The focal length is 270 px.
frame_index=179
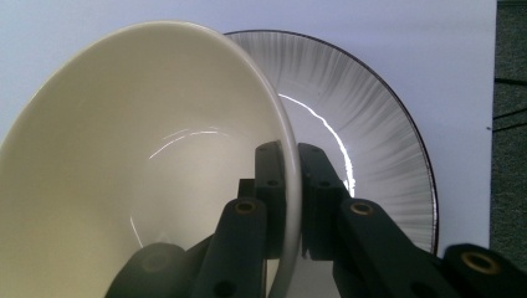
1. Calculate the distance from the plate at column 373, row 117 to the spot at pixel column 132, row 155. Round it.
About 0.12 metres apart.
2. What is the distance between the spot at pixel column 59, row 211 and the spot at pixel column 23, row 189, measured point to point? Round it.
Around 0.02 metres, point to point.
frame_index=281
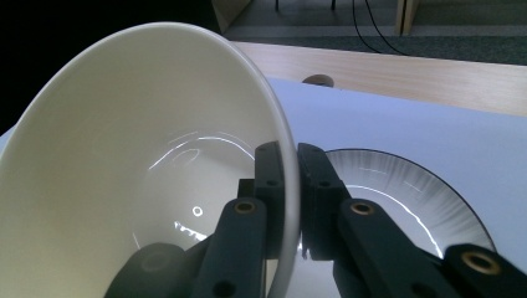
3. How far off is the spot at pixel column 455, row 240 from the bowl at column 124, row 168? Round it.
My estimate is 0.23 metres.
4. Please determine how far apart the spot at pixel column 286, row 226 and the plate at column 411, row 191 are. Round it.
roughly 0.20 metres
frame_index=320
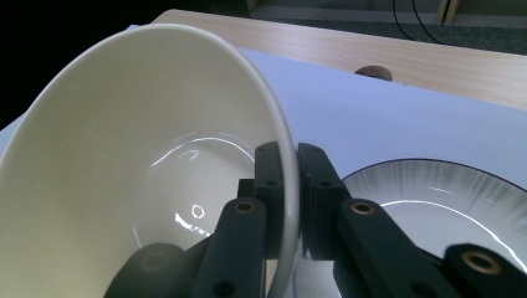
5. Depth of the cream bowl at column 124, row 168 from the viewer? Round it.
Around 0.15 metres.
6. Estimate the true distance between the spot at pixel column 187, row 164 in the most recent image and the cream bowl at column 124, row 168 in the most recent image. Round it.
It comes to 0.04 metres.
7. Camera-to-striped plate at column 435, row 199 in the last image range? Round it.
0.22 metres.
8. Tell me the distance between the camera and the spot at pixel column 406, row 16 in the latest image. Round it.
It's about 1.28 metres away.
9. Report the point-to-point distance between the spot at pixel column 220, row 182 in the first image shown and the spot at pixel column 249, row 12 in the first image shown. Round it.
Roughly 0.14 metres in a straight line.
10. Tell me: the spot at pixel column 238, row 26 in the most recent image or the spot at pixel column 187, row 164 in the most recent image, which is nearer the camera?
The spot at pixel column 187, row 164 in the most recent image is nearer.
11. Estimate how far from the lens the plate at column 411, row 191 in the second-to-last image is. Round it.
Somewhere near 0.23 metres.
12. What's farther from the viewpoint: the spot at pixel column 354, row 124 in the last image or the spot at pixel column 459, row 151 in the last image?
That's the spot at pixel column 354, row 124 in the last image.
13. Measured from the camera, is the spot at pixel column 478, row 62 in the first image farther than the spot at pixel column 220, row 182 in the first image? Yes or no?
Yes
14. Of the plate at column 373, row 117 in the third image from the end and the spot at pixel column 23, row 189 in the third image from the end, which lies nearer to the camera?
Should be the spot at pixel column 23, row 189 in the third image from the end.
